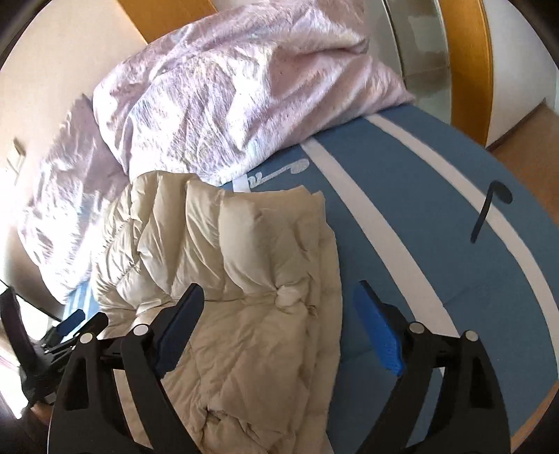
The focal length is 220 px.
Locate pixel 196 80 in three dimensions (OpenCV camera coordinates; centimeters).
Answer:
(-12.0, -21.4, 24.4)

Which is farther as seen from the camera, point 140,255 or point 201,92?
point 201,92

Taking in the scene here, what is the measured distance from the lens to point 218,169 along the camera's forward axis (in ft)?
1.15

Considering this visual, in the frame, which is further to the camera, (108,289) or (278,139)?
(278,139)

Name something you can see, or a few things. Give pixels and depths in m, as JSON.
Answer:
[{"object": "blue striped sheet", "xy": [436, 245], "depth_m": 0.176}]

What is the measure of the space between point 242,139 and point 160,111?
0.15 meters

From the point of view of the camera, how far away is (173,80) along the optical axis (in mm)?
240

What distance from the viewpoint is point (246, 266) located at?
15.0 centimetres

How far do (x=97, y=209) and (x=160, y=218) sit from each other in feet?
1.26

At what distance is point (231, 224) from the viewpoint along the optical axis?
0.15 m

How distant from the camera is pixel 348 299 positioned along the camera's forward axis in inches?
7.38

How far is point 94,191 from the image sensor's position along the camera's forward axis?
34.1cm

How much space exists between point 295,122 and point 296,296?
10.21 inches

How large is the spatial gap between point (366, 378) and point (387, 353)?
0.11m

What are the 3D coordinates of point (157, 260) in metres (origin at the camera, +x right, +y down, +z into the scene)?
(-0.102, 0.028, 0.159)

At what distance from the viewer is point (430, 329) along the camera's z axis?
13.8 centimetres

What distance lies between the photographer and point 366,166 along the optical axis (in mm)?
268

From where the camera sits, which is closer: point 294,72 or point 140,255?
point 140,255
